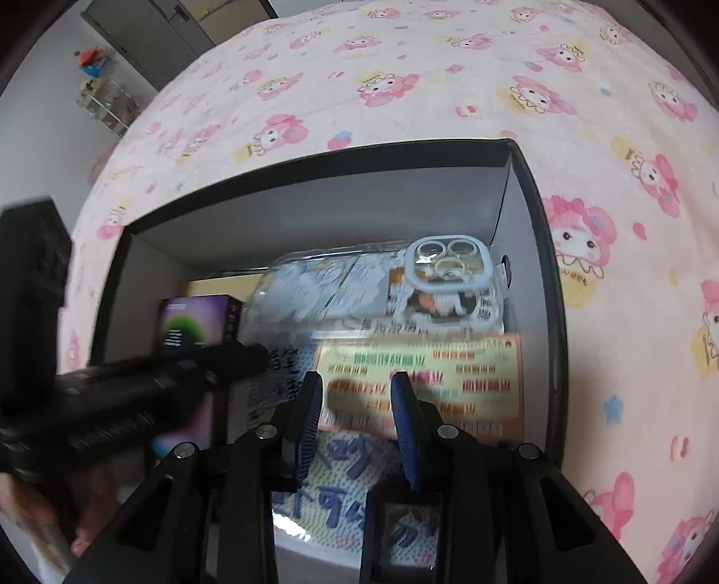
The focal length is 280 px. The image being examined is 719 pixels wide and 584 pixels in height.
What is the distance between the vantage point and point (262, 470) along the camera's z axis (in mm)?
64

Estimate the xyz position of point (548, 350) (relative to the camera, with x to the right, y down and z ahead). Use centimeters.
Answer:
(6.8, 1.5, 8.0)

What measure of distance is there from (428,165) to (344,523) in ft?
0.662

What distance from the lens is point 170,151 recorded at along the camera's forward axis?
0.404m

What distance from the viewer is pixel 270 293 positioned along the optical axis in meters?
0.189

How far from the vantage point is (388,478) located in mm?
128

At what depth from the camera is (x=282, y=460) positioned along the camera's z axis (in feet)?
0.235

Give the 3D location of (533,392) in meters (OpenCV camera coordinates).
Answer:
(0.075, 0.036, 0.096)

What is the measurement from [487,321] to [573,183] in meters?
0.164

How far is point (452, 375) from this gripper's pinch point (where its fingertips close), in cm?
4.9

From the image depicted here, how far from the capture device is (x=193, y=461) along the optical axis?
6.1cm

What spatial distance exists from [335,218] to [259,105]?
345 mm

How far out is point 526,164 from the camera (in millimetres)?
89

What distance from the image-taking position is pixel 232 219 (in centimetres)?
17.4

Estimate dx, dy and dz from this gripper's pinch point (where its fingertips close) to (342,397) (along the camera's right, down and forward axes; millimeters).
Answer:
(-8, 13, 16)

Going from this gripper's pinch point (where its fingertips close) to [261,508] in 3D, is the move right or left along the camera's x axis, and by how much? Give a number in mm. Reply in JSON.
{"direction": "left", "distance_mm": 23}

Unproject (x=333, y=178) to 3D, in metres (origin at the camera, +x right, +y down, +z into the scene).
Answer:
(-0.011, -0.068, 0.135)

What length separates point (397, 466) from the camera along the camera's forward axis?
0.129 meters

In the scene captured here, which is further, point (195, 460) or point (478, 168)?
point (478, 168)

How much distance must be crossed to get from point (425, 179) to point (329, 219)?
0.068 meters

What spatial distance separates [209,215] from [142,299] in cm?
11.8

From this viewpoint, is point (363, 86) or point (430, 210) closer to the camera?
point (430, 210)

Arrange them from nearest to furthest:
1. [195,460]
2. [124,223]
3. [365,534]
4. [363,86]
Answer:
[195,460] < [365,534] < [363,86] < [124,223]

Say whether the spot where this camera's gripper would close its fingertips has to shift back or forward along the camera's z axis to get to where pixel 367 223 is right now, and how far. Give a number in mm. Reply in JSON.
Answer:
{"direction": "forward", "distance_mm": 41}

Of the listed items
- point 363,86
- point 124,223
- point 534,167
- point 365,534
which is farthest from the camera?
point 124,223

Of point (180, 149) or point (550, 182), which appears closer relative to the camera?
point (550, 182)

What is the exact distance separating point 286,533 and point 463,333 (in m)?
0.171
